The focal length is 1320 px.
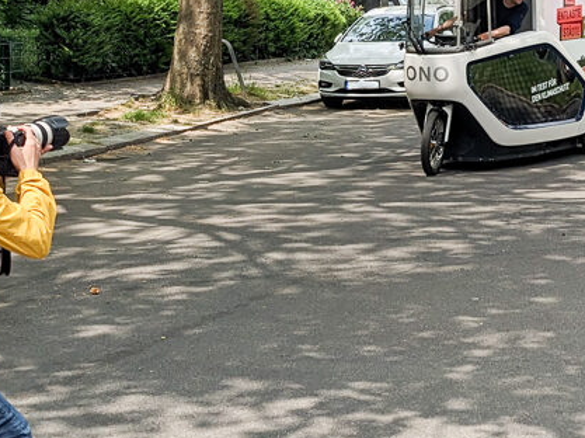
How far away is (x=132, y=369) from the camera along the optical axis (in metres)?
6.76

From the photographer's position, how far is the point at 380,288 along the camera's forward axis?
8.57m

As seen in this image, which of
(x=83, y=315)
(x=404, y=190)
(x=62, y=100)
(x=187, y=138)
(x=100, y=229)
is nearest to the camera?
(x=83, y=315)

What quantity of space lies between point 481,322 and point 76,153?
865 cm

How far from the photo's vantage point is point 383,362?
6.85 m

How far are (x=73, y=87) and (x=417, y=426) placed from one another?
1811cm

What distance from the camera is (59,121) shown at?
452cm

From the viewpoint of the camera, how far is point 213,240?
33.7 ft

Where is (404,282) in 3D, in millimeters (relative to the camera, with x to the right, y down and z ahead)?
(741, 422, 8732)

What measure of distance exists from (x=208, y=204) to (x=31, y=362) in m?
5.25

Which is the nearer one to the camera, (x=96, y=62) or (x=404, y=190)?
(x=404, y=190)

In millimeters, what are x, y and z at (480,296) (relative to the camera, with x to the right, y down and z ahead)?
(1180, 488, 8287)

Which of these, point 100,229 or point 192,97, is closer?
point 100,229

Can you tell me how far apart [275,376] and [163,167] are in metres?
8.25

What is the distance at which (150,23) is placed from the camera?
25384 mm

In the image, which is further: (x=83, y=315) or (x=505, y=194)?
(x=505, y=194)

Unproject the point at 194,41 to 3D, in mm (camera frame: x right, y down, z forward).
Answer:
(-1447, -2613, 19677)

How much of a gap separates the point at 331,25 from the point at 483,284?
24.8 m

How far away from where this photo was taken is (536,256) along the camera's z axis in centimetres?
952

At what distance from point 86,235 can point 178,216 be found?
109 cm

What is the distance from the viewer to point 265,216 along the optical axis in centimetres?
1132

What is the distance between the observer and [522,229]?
1061 cm

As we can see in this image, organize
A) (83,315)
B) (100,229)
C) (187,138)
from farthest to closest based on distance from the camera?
1. (187,138)
2. (100,229)
3. (83,315)
